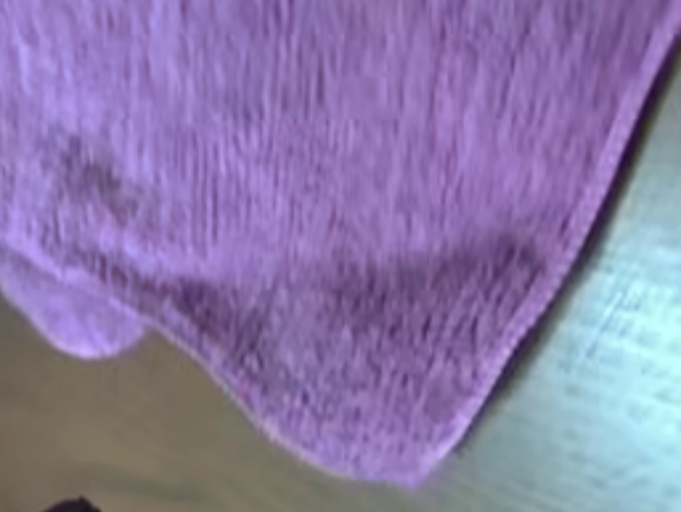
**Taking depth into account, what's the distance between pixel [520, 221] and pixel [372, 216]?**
roughly 37 millimetres

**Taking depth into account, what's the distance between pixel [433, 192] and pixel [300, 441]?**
roughly 66 millimetres

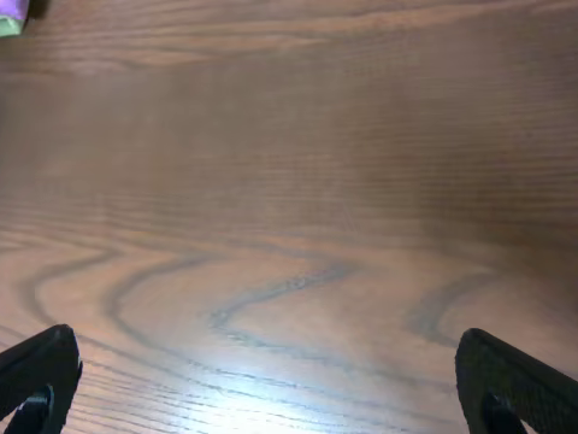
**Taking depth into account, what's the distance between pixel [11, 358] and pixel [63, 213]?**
roughly 317 millimetres

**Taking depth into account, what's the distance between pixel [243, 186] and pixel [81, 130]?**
roughly 189 millimetres

